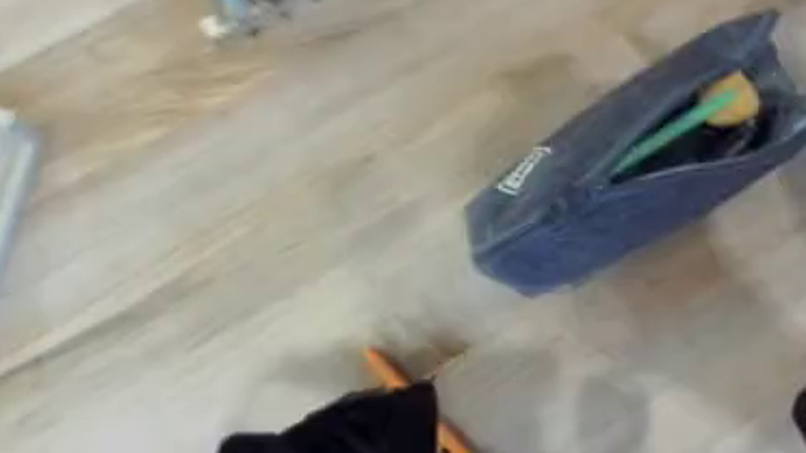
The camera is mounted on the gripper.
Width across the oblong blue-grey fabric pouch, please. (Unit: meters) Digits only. 0.092
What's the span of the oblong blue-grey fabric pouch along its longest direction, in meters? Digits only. 0.240
